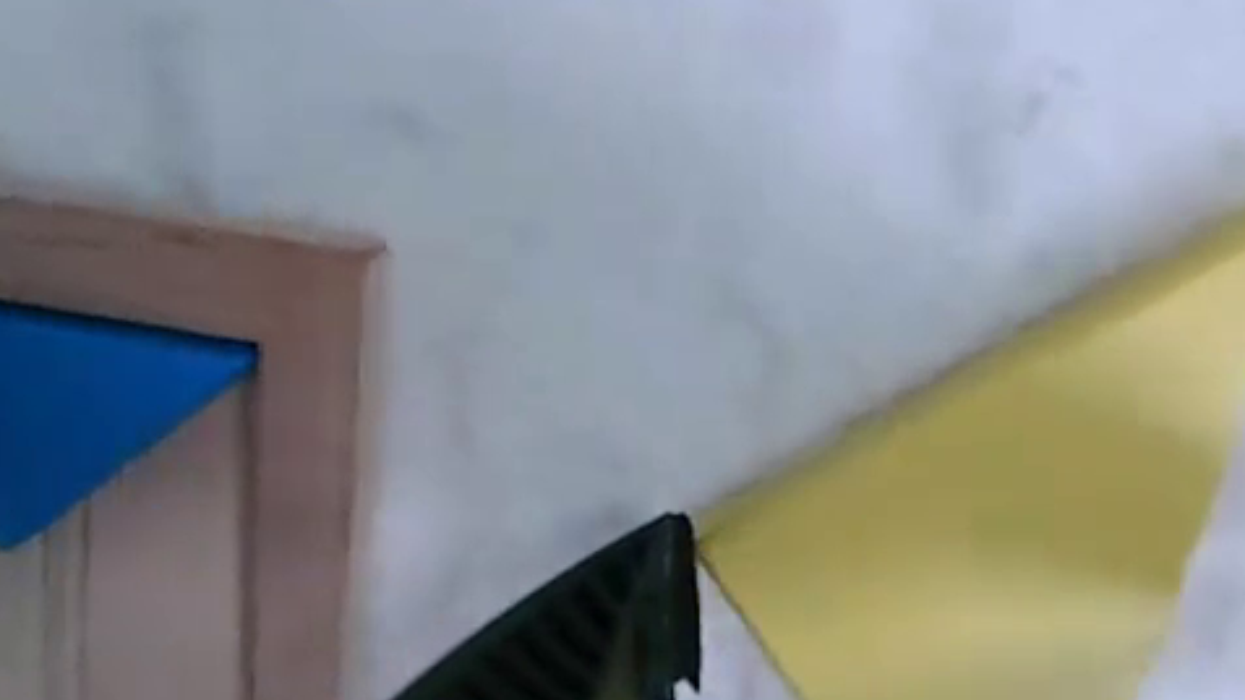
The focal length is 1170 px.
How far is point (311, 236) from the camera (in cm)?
12.2
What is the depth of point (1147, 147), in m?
0.12
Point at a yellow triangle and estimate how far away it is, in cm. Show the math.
Position in the image: (1024, 557)
Endpoints: (806, 452), (1176, 595)
Size in the image = √((1176 - 806)² + (595 - 452)²) = 397 px
Real size ≈ 4.3 cm
Distance from the camera = focal length × real size / size in the image = 1170 × 4.3 / 397 = 12.7 cm
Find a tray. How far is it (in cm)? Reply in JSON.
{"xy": [306, 479], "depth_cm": 12.2}
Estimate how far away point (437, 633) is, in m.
0.13
